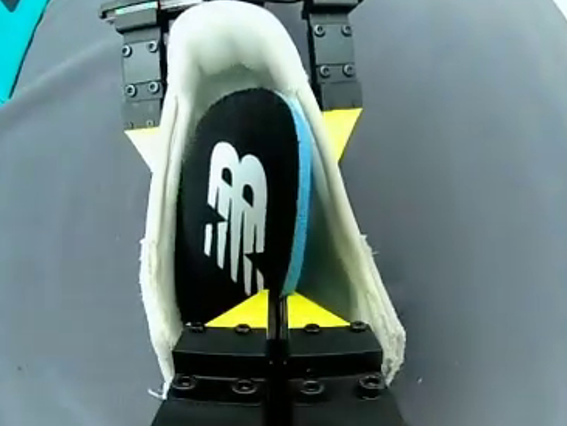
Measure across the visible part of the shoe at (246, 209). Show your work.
True span ≈ 7.5 cm
Edge pixels: (143, 249), (340, 174)
Span in pixels = sqrt((340 - 143)^2 + (249 - 174)^2) = 211 px
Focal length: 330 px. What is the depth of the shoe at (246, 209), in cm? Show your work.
Distance = focal length * true span / span in pixels = 330 * 7.5 / 211 = 11.7 cm
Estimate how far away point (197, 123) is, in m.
0.126
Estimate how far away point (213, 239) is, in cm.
10.9
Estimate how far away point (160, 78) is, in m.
0.145
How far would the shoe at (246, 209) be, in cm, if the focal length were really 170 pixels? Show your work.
Distance = focal length * true span / span in pixels = 170 * 7.5 / 211 = 6.0 cm
